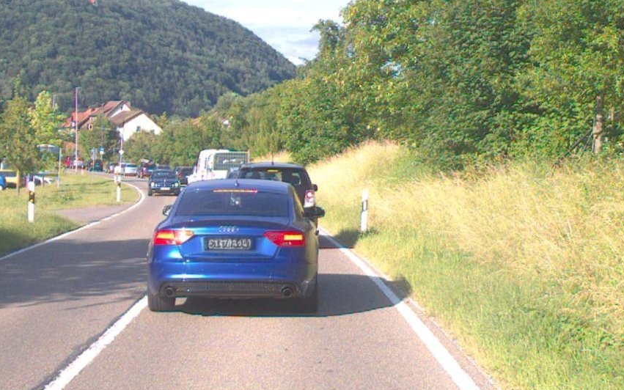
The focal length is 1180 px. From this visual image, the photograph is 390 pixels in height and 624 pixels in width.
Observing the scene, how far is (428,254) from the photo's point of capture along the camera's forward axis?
1814 cm

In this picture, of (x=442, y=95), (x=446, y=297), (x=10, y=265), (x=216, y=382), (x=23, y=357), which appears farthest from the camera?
(x=442, y=95)

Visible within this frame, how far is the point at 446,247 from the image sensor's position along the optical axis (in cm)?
1948

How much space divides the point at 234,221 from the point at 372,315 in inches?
73.2

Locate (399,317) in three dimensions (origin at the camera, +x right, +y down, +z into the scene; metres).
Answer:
(0.93, 1.24, 12.54)

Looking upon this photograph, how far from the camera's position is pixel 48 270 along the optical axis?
1756 cm

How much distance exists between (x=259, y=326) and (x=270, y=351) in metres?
1.66

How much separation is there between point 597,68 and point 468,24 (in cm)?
1372

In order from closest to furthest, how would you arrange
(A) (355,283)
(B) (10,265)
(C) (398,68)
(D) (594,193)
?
(A) (355,283) < (B) (10,265) < (D) (594,193) < (C) (398,68)

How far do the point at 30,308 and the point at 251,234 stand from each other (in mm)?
2838

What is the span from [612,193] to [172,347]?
1097cm

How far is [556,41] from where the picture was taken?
22834mm

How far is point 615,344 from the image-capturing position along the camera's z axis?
9.99 meters

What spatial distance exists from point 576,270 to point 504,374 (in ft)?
16.3

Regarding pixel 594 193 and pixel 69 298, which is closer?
pixel 69 298

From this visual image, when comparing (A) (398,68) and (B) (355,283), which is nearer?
(B) (355,283)

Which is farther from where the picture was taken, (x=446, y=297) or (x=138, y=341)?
(x=446, y=297)

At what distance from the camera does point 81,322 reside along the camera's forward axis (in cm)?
1193

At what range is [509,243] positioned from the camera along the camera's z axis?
17.2 metres

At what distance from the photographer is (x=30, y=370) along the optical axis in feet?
30.2

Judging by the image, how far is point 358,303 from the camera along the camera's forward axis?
13.8m

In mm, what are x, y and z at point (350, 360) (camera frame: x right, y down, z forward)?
(325, 1298, 9791)

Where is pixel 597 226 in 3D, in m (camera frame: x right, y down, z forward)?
(3.98, 0.43, 16.31)
